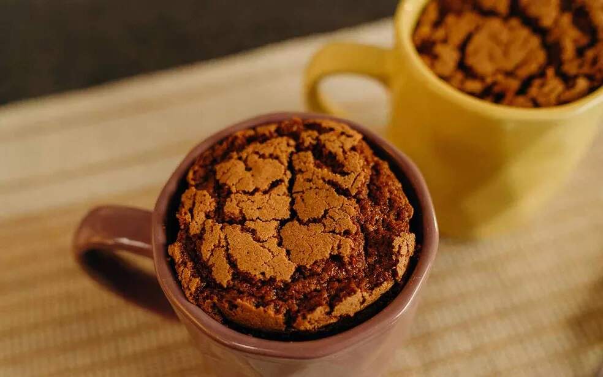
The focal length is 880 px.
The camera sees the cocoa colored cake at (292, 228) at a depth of 26 cm.
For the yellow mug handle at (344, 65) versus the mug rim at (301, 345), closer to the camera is the mug rim.
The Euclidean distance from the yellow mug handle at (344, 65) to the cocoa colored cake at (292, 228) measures 11 cm.
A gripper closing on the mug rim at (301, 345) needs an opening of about 8 cm.
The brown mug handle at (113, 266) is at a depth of 30 cm.
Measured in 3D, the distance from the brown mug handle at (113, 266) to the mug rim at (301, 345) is 9 cm.
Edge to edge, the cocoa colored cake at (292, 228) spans 7 cm.
